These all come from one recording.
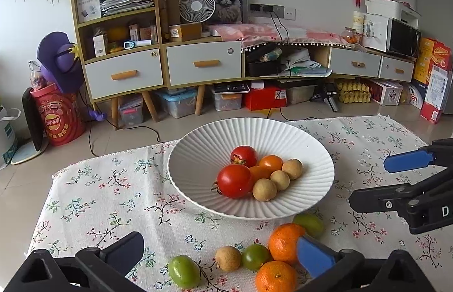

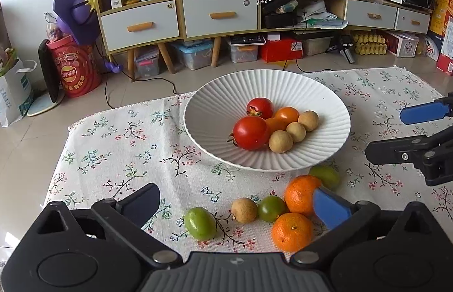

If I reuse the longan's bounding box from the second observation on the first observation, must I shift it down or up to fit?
down

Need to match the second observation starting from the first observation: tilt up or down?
down

